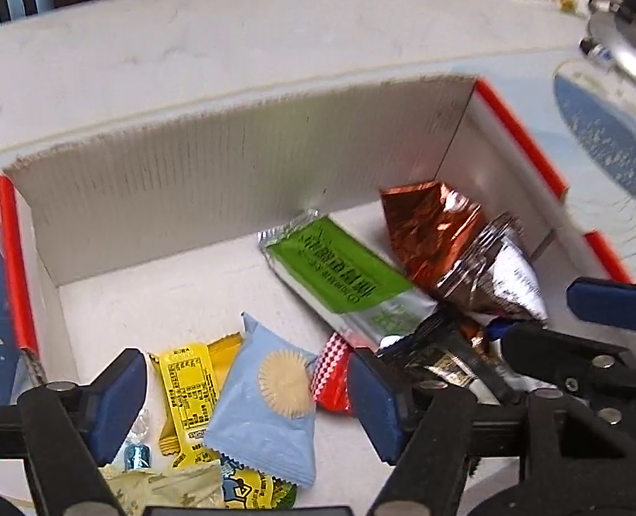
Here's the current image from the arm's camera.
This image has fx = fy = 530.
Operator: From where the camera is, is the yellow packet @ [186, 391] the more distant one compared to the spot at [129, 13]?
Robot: no
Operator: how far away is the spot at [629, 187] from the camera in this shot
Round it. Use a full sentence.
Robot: Along the camera's viewing axis, the spot at [629, 187] is 44 cm out.
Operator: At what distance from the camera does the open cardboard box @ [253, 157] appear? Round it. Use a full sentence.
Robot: The camera is separated from the open cardboard box @ [253, 157] by 28 cm.
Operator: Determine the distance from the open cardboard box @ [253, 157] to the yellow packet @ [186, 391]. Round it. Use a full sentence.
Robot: Taking depth into account, the open cardboard box @ [253, 157] and the yellow packet @ [186, 391] are 13 cm apart.
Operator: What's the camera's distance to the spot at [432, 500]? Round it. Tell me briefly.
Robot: The scene depth at the spot at [432, 500] is 7 cm.
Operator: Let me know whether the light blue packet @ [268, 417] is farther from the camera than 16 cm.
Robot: yes
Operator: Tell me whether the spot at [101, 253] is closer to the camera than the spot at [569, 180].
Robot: yes
